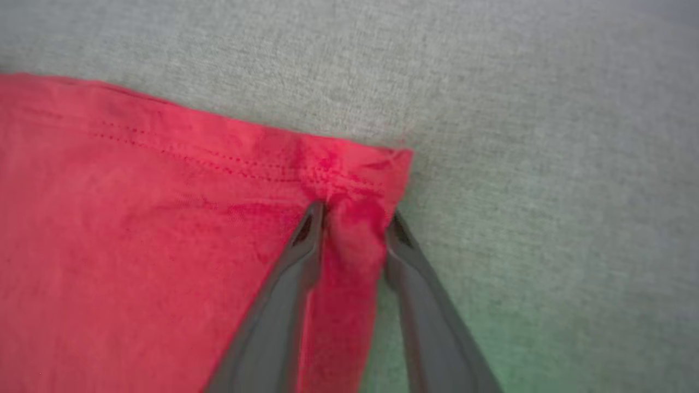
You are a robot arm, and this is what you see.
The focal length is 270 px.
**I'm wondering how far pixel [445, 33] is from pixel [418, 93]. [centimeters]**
Roughly 2.7 cm

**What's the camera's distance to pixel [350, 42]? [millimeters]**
Roughly 109 mm

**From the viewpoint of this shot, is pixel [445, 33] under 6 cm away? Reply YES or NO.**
NO

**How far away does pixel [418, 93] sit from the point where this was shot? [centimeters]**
Roughly 10.7 cm

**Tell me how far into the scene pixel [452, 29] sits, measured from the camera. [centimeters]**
Roughly 10.6 cm

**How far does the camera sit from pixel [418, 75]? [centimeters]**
Roughly 10.7 cm

